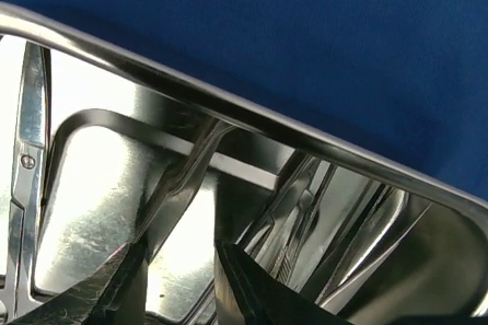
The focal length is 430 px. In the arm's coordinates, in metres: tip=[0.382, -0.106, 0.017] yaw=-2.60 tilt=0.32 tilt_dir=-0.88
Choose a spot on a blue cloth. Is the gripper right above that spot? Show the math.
Blue cloth: at (386, 39)
Spot straight below the gripper: (174, 237)
Offset right in the image ≈ 0.058 m
Offset up in the image ≈ 0.069 m
Image right, in the arm's axes = (cos(yaw), sin(yaw)) = (cos(-2.60), sin(-2.60)) = (-0.857, -0.516)
Image up, in the arm's axes = (-sin(yaw), cos(yaw)) = (0.516, -0.857)
Move = offset right × image right + offset up × image up = 0.058 × (-0.857, -0.516) + 0.069 × (0.516, -0.857) = (-0.014, -0.089) m
New position = tip + move = (0.382, -0.106) + (-0.014, -0.089) = (0.368, -0.195) m
Length of the move = √((-0.014)² + (-0.089)²) = 0.090 m
Lined up (within 0.02 m)? 0.090 ≥ 0.02, so no
